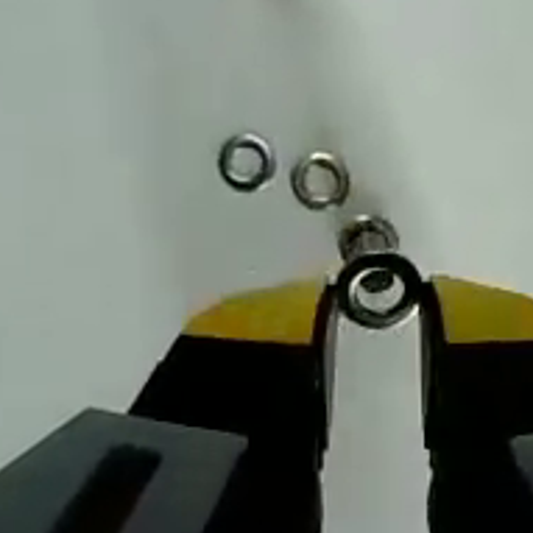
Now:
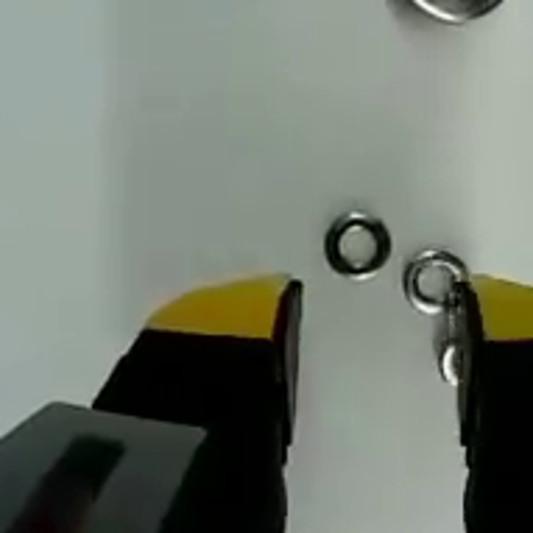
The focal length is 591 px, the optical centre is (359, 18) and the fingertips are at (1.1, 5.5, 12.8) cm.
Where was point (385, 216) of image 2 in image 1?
[270, 136]
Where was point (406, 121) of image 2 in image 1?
[270, 51]
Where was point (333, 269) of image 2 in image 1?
[231, 188]
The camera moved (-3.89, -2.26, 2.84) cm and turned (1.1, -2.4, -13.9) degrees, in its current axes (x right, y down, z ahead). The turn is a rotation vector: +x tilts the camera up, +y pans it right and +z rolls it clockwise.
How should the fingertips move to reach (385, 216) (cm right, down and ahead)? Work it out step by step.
Match in image 1: (270, 136)
Lens distortion: small
Corrected for the turn = (270, 136) rotated by (-1.1, 2.4, 13.9) degrees = (268, 125)
Shift in x = 268 − 385 = -117 px
Pixels from centre = 268 − 359 = -91 px
Depth = (focal length × move right − pixels from centre × move ahead) / shift = (591 × (-3.89) − (-91) × 2.84) / (-117) = (-2298.99 − (-258.44)) / (-117) = -2040.55 / (-117) = 17.4 cm
Right of the camera ≈ 0.8 cm
Down from the camera ≈ 6.1 cm
Offset = (right, down, depth) − fingertips = (0.8, 6.1, 17.4) − (1.1, 5.5, 12.8) = (-0.3, 0.6, 4.6) cm
Between the fingers? no
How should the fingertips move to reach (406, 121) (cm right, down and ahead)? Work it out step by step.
Match in image 1: (270, 51)
Lens distortion: small
Corrected for the turn = (270, 51) rotated by (-1.1, 2.4, 13.9) degrees = (288, 43)
Shift in x = 288 − 406 = -118 px
Pixels from centre = 288 − 359 = -71 px
Depth = (focal length × move right − pixels from centre × move ahead) / shift = (591 × (-3.89) − (-71) × 2.84) / (-118) = (-2298.99 − (-201.64)) / (-118) = -2097.35 / (-118) = 17.8 cm
Right of the camera = (x − centre x) × depth / focal length = (406 − 359) × 17.8 / 591 = 1.4 cm
Down from the camera = (y − centre y) × depth / focal length = (121 − 18) × 17.8 / 591 = 3.1 cm
Offset = (right, down, depth) − fingertips = (1.4, 3.1, 17.8) − (1.1, 5.5, 12.8) = (0.3, -2.4, 5.0) cm
Between the fingers? no
